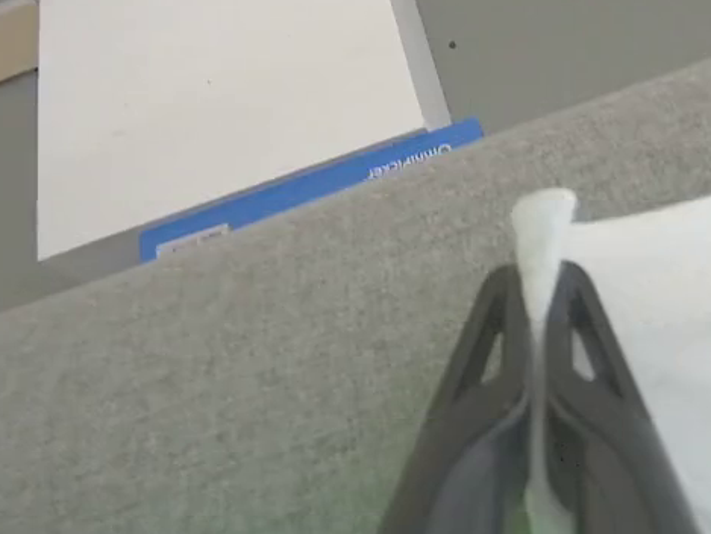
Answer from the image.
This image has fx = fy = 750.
The surface at (x=267, y=304) has a depth from the camera of 133 mm.
The depth of the surface at (x=655, y=135) is 131 mm.
The actual distance between the surface at (x=349, y=20) and the surface at (x=363, y=393) is close to 342 mm.
The z-distance from the camera to the surface at (x=363, y=393) is 117 mm.
